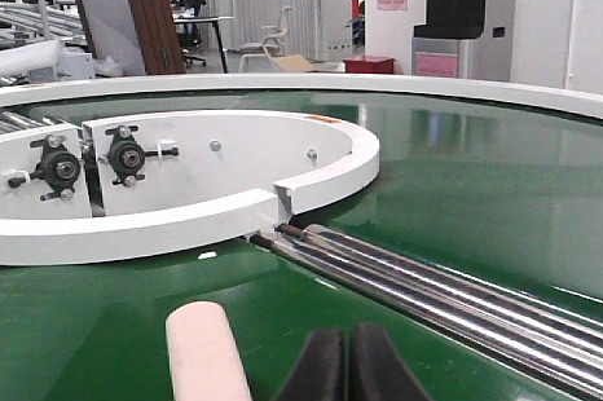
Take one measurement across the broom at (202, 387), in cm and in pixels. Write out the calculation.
True size: about 3.8 cm
Edges: (174, 395), (246, 377)
Size in pixels = sqrt((246 - 174)^2 + (395 - 377)^2) = 74 px
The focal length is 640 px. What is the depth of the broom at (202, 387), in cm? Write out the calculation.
Distance from the camera = focal length * true size / size in pixels = 640 * 3.8 / 74 = 32.9 cm
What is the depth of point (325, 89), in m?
1.667
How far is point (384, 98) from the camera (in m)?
1.528
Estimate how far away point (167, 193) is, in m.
1.159
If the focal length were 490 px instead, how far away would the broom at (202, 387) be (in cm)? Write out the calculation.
Distance from the camera = focal length * true size / size in pixels = 490 * 3.8 / 74 = 25.2 cm
